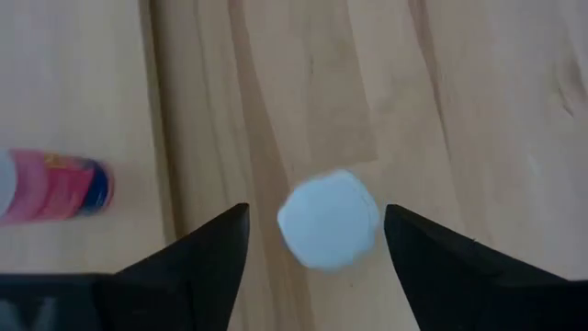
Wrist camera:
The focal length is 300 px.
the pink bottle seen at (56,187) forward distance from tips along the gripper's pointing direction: 5 centimetres
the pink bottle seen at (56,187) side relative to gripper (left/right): left
